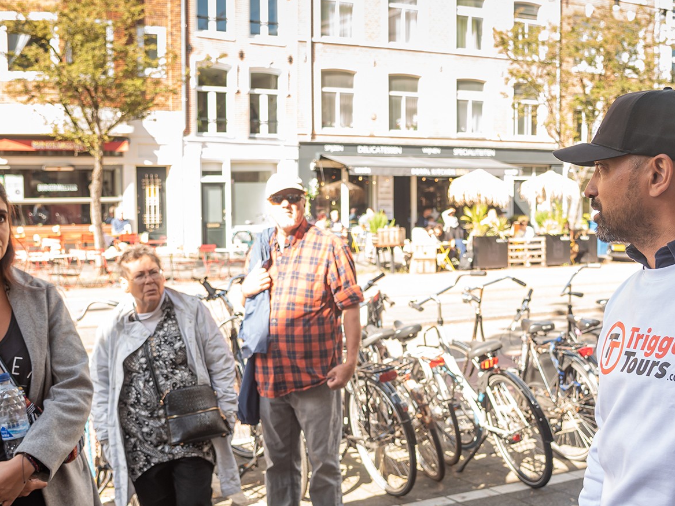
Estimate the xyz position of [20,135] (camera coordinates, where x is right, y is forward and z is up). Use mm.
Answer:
(-9268, 28042, 3419)

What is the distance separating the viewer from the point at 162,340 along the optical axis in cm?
447

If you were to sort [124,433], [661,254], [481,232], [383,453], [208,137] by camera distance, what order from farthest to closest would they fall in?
1. [208,137]
2. [481,232]
3. [383,453]
4. [124,433]
5. [661,254]

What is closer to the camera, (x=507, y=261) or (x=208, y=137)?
(x=507, y=261)

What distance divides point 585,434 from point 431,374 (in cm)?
132

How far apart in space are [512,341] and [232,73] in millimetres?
20978

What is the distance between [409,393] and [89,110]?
21.2 meters

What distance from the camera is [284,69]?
31.8m

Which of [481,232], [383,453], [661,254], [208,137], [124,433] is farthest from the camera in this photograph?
[208,137]

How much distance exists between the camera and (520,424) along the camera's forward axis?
6220 mm

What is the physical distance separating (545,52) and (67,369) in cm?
2951

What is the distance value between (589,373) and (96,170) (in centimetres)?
1972

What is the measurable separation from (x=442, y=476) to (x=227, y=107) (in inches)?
1033

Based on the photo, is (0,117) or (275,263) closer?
(275,263)

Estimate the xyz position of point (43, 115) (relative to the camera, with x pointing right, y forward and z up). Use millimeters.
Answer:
(-8045, 26202, 3752)

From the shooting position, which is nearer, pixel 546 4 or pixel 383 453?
pixel 383 453

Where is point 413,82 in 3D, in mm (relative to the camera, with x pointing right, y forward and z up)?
(2785, 33718, 6148)

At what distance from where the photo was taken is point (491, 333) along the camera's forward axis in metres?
12.9

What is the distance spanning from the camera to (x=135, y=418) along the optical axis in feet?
14.4

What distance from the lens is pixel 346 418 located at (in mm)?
6560

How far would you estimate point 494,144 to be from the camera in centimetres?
3462

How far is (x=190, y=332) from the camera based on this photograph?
4499 millimetres

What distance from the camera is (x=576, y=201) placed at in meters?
26.3
